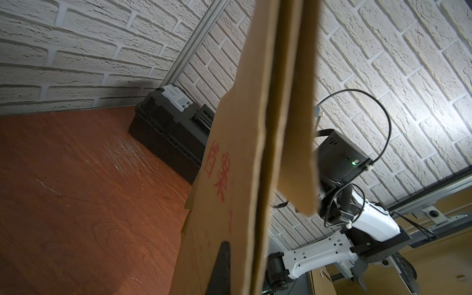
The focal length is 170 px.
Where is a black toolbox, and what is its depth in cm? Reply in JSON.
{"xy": [171, 130], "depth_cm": 53.8}
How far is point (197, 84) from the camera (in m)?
0.747
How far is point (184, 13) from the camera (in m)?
0.551
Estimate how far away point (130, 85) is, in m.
0.611
